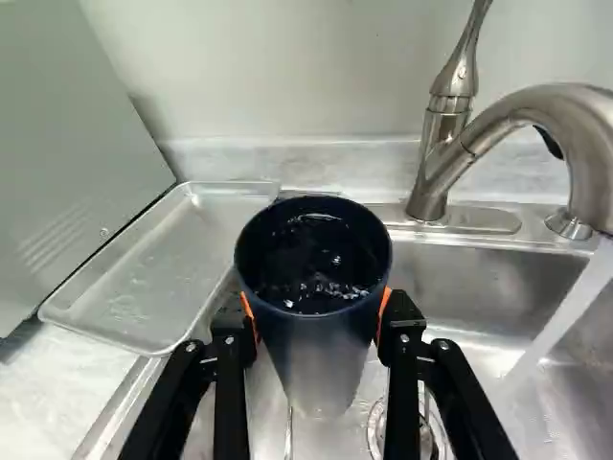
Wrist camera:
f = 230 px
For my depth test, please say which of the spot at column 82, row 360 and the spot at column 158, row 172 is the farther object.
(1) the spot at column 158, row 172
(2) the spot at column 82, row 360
1
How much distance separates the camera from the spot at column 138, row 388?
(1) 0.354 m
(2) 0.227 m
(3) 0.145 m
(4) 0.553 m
2
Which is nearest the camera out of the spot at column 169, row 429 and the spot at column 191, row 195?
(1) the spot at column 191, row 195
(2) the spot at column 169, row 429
2
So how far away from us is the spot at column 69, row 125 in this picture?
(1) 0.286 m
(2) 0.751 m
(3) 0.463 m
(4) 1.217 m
1
